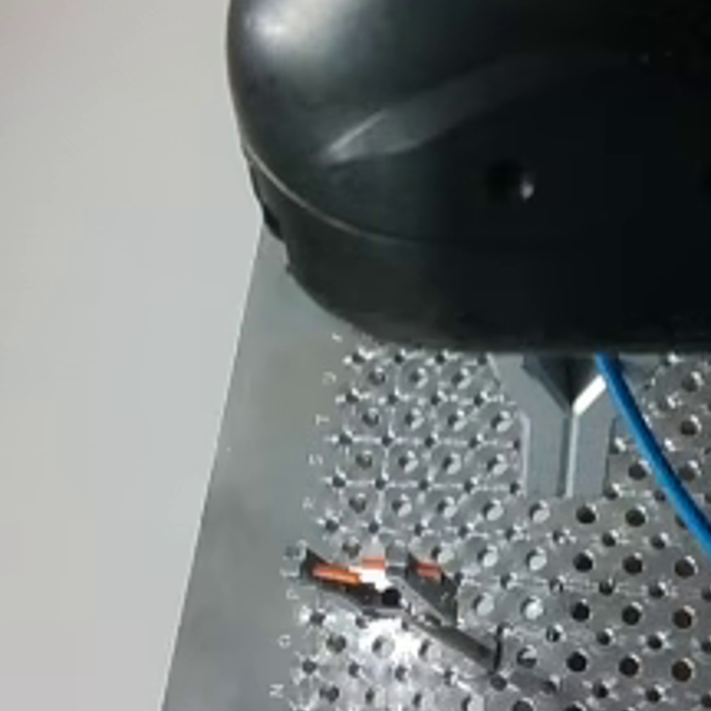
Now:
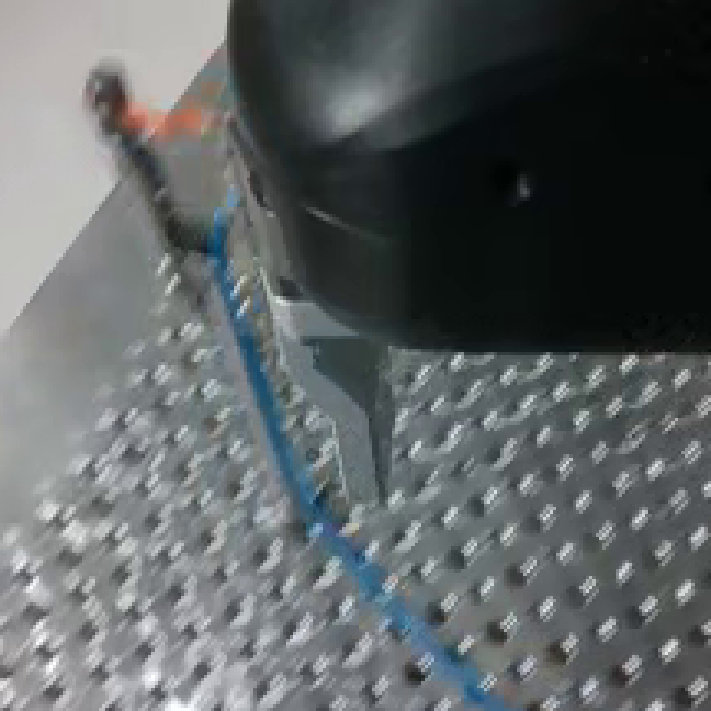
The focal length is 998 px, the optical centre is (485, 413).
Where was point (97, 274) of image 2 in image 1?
[244, 493]
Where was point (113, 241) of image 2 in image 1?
[245, 456]
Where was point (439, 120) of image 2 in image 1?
on the gripper
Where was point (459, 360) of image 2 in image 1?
[572, 491]
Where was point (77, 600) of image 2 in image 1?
out of view
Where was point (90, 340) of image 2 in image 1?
[262, 558]
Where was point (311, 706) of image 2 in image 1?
out of view
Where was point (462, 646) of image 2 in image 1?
out of view
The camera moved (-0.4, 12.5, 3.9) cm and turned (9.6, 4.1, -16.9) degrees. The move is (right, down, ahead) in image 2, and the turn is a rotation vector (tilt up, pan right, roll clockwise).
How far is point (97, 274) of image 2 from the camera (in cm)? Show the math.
In image 1: (244, 493)
Lens distortion: small
Corrected for the turn = (244, 493) rotated by (-9.6, -4.1, 16.9) degrees = (123, 578)
Parallax in y = 578 − 274 = 304 px
Pixels from centre = 578 − 413 = 165 px
Depth = (focal length × move down − pixels from centre × move ahead) / parallax = (998 × 12.5 − 165 × 3.9) / 304 = (12475 − 643.5) / 304 = 11831.5 / 304 = 38.9 cm
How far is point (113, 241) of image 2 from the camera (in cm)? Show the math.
In image 1: (245, 456)
Lens distortion: small
Corrected for the turn = (245, 456) rotated by (-9.6, -4.1, 16.9) degrees = (137, 541)
Parallax in y = 541 − 241 = 300 px
Pixels from centre = 541 − 413 = 128 px
Depth = (focal length × move down − pixels from centre × move ahead) / parallax = (998 × 12.5 − 128 × 3.9) / 300 = (12475 − 499.2) / 300 = 11975.8 / 300 = 39.9 cm
